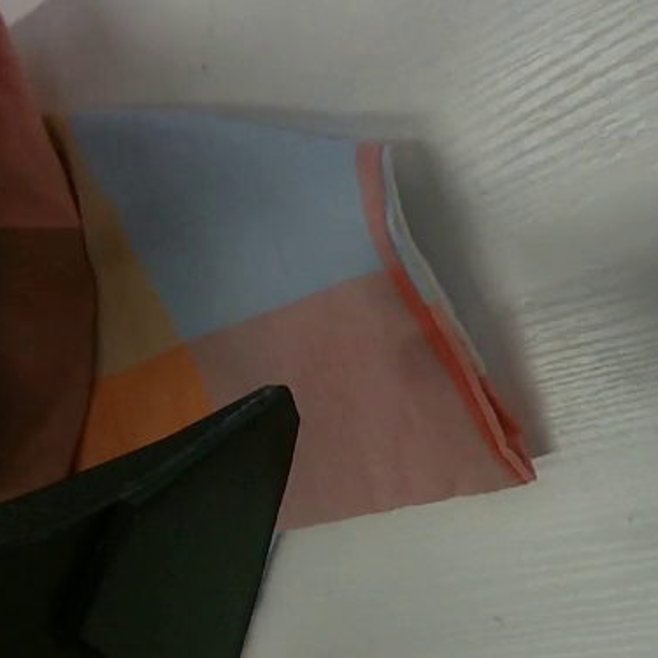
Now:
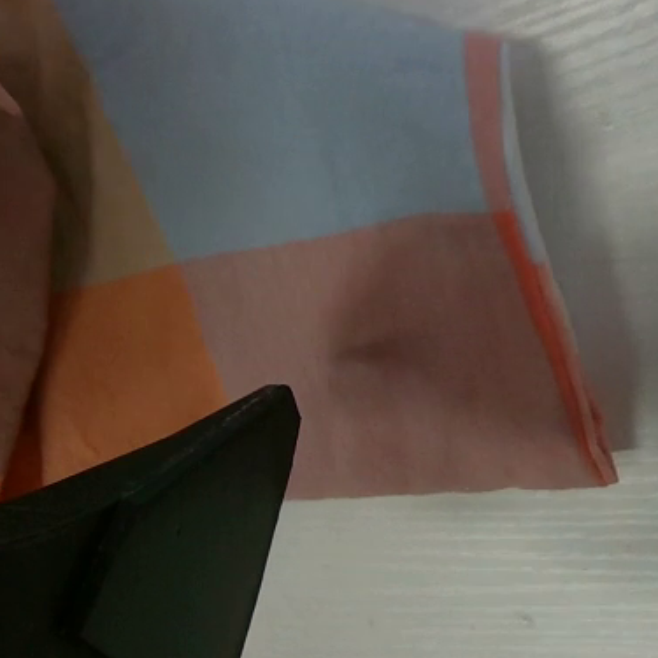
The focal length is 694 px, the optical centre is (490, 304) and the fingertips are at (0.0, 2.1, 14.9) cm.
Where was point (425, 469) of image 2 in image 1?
[385, 488]
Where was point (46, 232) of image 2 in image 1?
[87, 332]
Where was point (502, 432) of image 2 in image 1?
[437, 447]
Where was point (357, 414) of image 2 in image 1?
[328, 449]
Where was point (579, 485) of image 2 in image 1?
[506, 485]
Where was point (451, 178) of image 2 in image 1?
[358, 249]
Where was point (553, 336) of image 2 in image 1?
[453, 359]
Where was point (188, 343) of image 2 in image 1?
[197, 406]
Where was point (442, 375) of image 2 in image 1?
[380, 405]
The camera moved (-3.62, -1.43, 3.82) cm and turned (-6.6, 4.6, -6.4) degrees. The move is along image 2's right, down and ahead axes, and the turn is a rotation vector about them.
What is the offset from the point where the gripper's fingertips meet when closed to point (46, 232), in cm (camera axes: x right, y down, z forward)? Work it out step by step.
In image 1: (87, 332)
Lens distortion: small
Corrected for the turn = (87, 332) rotated by (6.6, -4.6, 6.4) degrees = (10, 200)
Disparity in x = 10 - 46 = -36 px
Pixels from centre = 10 - 490 = -480 px
Depth = (focal length · move right - pixels from centre · move ahead) / disparity = (694 · (-3.62) - (-480) · 3.82) / (-36) = (-2512.28 - (-1833.6)) / (-36) = -678.68 / (-36) = 18.9 cm
Right of the camera ≈ -12.3 cm
Down from the camera ≈ -2.0 cm
From the fingertips = (right, down, depth) - fingertips = (-12.3, -2.0, 18.9) - (0.0, 2.1, 14.9) = (-12.3, -4.1, 4.0) cm
Between the fingers? no
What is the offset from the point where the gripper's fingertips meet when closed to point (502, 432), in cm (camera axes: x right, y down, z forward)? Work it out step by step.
In image 1: (437, 447)
Lens distortion: small
Corrected for the turn = (437, 447) rotated by (6.6, -4.6, 6.4) degrees = (371, 357)
Disparity in x = 371 - 502 = -131 px
Pixels from centre = 371 - 490 = -119 px
Depth = (focal length · move right - pixels from centre · move ahead) / disparity = (694 · (-3.62) - (-119) · 3.82) / (-131) = (-2512.28 - (-454.58)) / (-131) = -2057.7 / (-131) = 15.7 cm
Right of the camera = (x - centre x) · depth / focal length = (502 - 490) · 15.7 / 694 = 0.3 cm
Down from the camera = (y - centre y) · depth / focal length = (432 - 304) · 15.7 / 694 = 2.9 cm
From the fingertips = (right, down, depth) - fingertips = (0.3, 2.9, 15.7) - (0.0, 2.1, 14.9) = (0.3, 0.8, 0.8) cm
Between the fingers? maybe
